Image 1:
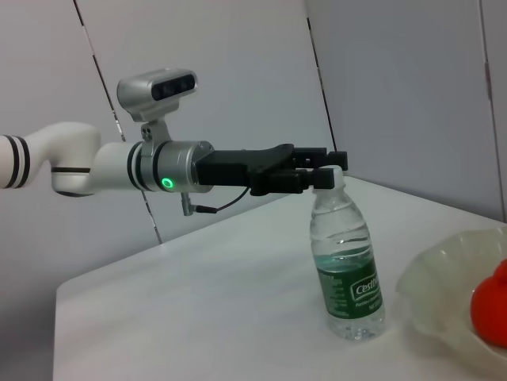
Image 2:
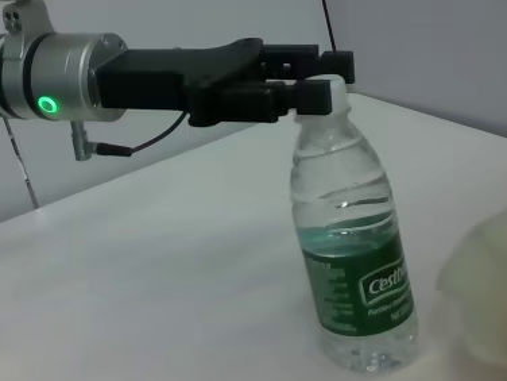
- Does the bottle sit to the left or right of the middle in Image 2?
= right
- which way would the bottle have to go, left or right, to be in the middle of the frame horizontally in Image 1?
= left
